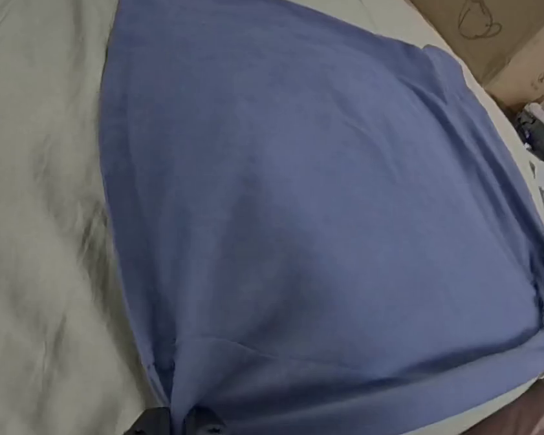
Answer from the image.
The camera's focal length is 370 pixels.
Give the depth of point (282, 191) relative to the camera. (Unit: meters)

0.229 meters

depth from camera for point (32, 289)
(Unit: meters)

0.157 meters

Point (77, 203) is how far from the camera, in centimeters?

19.3 centimeters

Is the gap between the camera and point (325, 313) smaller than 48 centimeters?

Yes

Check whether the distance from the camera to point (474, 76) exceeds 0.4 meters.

Yes

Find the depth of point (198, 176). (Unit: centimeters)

21.4 centimeters

